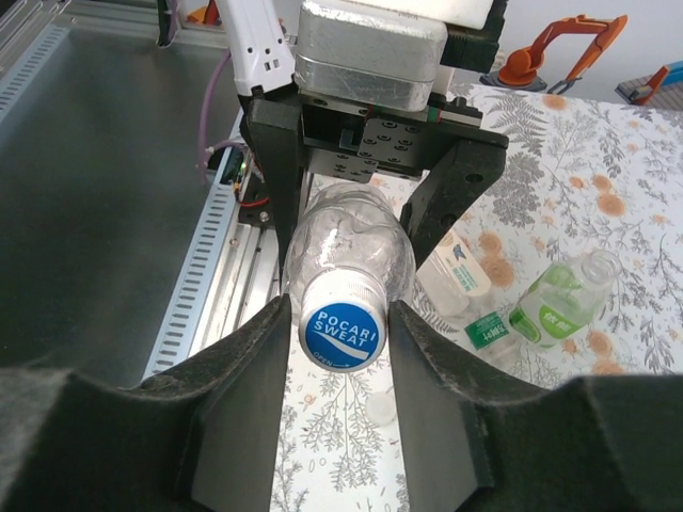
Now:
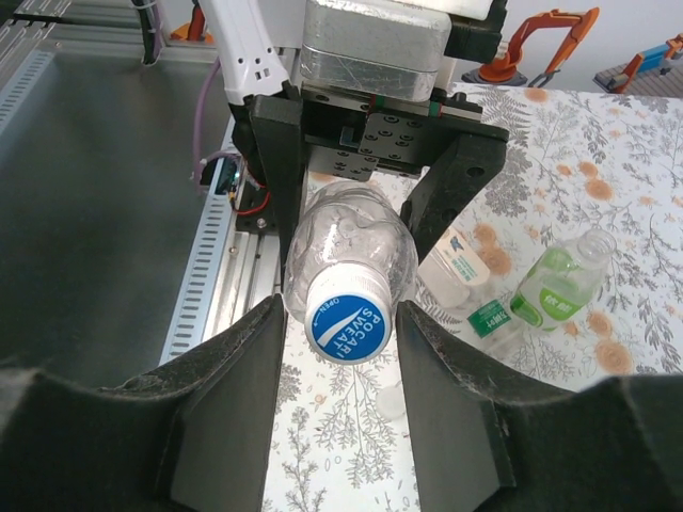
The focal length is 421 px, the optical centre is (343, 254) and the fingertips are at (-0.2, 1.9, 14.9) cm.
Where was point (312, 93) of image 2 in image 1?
[310, 97]
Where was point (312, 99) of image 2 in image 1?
[310, 103]
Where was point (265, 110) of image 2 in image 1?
[262, 115]
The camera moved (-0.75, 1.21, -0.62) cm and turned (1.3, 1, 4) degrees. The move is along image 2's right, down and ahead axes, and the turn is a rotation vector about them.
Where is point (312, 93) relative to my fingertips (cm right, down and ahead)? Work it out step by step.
In image 1: (310, 97)
Lens distortion: small
Without the rotation = (310, 97) rotated by (-1.3, -1, -4) degrees = (292, 110)
Shift in x = 292 - 312 = -20 px
Pixels from centre = 292 - 343 = -51 px
Depth = (focal length × move right - pixels from centre × move ahead) / shift = (421 × (-0.75) - (-51) × (-0.62)) / (-20) = (-315.75 - 31.62) / (-20) = -347.37 / (-20) = 17.4 cm
Right of the camera = (x - centre x) × depth / focal length = (312 - 343) × 17.4 / 421 = -1.3 cm
Down from the camera = (y - centre y) × depth / focal length = (93 - 254) × 17.4 / 421 = -6.7 cm
Offset = (right, down, depth) - fingertips = (-1.3, -6.7, 17.4) - (-0.2, 1.9, 14.9) = (-1.1, -8.6, 2.5) cm
Between the fingers? no
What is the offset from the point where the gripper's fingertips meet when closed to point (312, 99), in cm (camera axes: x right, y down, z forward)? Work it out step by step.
In image 1: (310, 103)
Lens distortion: small
Without the rotation = (310, 103) rotated by (-1.3, -1, -4) degrees = (293, 116)
Shift in x = 293 - 312 = -19 px
Pixels from centre = 293 - 343 = -50 px
Depth = (focal length × move right - pixels from centre × move ahead) / shift = (421 × (-0.75) - (-50) × (-0.62)) / (-19) = (-315.75 - 31) / (-19) = -346.75 / (-19) = 18.2 cm
Right of the camera = (x - centre x) × depth / focal length = (312 - 343) × 18.2 / 421 = -1.3 cm
Down from the camera = (y - centre y) × depth / focal length = (99 - 254) × 18.2 / 421 = -6.7 cm
Offset = (right, down, depth) - fingertips = (-1.3, -6.7, 18.2) - (-0.2, 1.9, 14.9) = (-1.1, -8.6, 3.3) cm
Between the fingers? no
